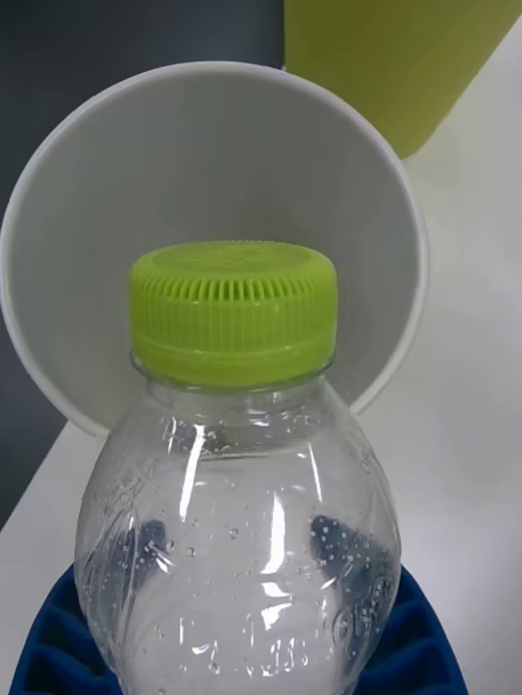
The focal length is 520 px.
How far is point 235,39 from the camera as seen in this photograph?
55.9 centimetres

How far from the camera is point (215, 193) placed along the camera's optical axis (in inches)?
14.07

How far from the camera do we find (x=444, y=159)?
52.8 cm

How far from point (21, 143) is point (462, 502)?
54.4 cm

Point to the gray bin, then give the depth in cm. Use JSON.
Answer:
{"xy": [205, 147], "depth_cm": 32.1}

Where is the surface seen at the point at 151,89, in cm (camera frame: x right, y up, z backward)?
(-5.8, 13.4, -27.8)

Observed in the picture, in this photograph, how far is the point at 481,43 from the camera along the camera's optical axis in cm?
37.3

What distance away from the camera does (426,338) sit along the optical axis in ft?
1.581

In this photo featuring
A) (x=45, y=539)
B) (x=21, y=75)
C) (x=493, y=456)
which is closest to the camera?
(x=45, y=539)

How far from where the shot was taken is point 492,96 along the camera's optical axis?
0.548m

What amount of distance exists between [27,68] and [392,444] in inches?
20.88

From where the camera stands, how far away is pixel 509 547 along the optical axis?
17.34 inches

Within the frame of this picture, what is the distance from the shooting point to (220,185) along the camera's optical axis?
13.81 inches

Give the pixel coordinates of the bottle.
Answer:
(237, 547)

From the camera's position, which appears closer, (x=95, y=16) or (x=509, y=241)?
(x=509, y=241)

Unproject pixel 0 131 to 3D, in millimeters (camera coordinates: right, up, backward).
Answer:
(-266, 221, -533)

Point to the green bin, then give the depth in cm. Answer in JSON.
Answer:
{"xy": [392, 39], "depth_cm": 35.4}

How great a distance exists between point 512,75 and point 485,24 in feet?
0.797

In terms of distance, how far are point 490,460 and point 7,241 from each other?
0.412 meters

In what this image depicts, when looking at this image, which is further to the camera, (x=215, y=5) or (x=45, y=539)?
(x=215, y=5)
